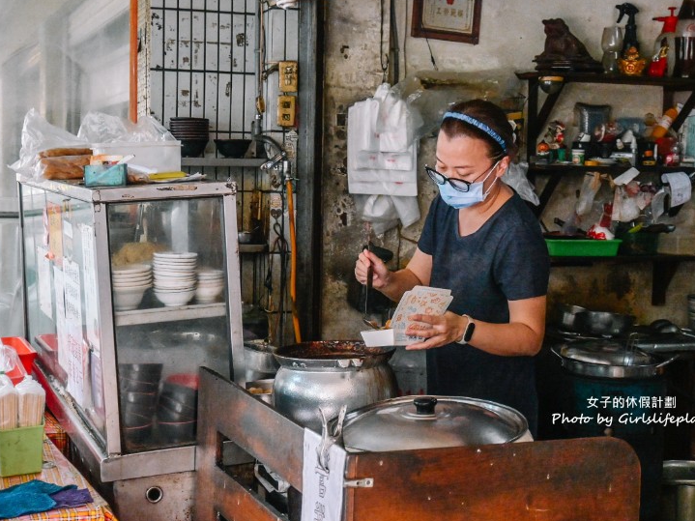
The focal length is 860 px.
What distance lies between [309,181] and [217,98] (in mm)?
716

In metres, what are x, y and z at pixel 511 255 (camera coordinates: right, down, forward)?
(0.51, -0.01, 2.65)

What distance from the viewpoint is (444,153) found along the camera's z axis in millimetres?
2737

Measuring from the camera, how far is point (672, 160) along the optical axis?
524 cm

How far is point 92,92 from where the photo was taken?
5004mm

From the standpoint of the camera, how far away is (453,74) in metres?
4.98

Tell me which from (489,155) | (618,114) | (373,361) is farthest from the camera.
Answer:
(618,114)

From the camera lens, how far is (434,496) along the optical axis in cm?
177

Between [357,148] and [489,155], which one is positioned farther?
[357,148]

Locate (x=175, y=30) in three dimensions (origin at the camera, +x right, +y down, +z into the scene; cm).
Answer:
(-95, -127, 470)

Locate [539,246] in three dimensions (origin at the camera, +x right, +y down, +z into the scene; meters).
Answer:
(0.60, -0.05, 2.69)

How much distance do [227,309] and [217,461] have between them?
0.45 m

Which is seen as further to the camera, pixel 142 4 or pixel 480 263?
pixel 142 4

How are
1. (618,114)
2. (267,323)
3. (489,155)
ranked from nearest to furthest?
(489,155), (267,323), (618,114)

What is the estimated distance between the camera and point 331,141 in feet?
15.8

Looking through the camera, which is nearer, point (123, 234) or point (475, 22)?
point (123, 234)

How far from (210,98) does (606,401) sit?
267cm

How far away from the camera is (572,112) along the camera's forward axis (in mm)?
5276

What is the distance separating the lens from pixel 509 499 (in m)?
1.82

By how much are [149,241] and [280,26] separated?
255cm

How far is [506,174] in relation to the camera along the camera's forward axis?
4.94m

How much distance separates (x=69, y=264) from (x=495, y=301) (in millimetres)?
1395

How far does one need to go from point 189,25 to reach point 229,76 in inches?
13.7
